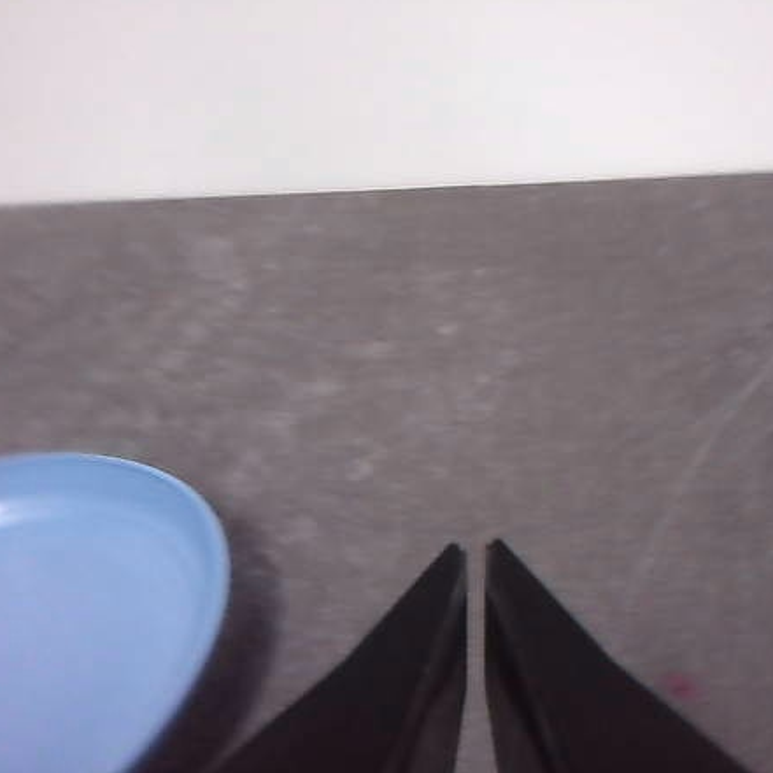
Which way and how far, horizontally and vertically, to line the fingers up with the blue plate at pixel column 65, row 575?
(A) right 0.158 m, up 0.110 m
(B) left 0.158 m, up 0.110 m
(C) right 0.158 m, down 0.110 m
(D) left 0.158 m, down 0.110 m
(D)
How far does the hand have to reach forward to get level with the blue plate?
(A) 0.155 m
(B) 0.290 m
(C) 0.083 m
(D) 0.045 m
(A)
